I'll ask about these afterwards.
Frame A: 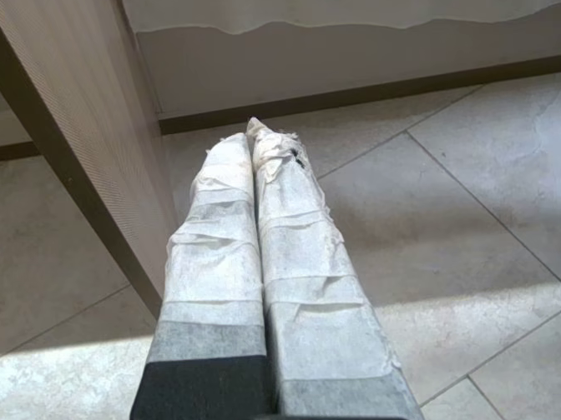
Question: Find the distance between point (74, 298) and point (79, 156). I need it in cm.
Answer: 55.1 cm

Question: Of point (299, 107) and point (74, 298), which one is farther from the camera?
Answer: point (299, 107)

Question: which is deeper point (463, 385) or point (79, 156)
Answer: point (463, 385)

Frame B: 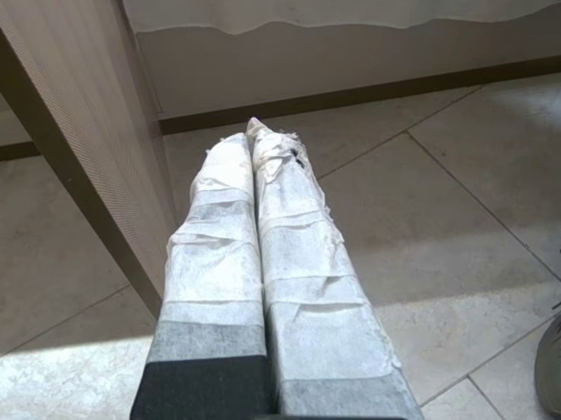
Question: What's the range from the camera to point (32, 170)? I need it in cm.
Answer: 88.3 cm

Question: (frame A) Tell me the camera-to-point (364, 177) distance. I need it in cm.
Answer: 86.0 cm

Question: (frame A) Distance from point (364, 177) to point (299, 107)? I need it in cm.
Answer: 16.5 cm

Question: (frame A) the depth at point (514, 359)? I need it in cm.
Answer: 72.1 cm

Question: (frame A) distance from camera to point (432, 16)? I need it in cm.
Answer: 74.9 cm

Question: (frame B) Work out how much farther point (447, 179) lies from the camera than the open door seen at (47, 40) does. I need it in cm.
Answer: 59.5 cm

